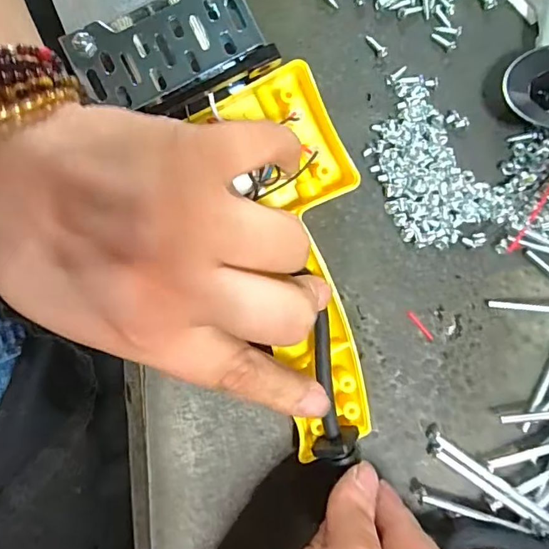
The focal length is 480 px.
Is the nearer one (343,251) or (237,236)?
(237,236)

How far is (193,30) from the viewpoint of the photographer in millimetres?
181

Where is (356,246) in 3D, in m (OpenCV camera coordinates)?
(0.038, -0.015, 0.233)

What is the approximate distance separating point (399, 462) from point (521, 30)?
8.97 inches

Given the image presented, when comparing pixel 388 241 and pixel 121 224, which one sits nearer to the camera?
pixel 121 224

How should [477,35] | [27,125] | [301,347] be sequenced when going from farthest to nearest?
[477,35], [301,347], [27,125]

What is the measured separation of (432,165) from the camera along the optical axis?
23.9cm

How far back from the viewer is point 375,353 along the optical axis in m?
0.23

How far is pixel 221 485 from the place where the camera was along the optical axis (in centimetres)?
22.7

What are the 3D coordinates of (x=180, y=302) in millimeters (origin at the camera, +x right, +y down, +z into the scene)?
(-30, 8, 157)

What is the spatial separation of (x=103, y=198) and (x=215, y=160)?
3.9cm

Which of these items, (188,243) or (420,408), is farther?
(420,408)

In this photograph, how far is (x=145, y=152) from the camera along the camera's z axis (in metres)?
0.15

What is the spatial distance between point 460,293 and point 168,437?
0.482 feet

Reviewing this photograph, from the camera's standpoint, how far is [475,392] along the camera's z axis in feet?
0.78

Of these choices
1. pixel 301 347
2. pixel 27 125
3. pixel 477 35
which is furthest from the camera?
pixel 477 35

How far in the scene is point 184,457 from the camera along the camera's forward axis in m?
0.23

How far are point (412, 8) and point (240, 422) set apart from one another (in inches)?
8.86

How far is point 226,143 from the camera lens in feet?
0.52

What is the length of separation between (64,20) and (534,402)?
26.4 centimetres

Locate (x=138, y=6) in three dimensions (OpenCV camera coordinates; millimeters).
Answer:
(-57, -111, 181)

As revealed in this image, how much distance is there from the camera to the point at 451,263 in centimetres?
23.8

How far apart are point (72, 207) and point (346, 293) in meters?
0.13
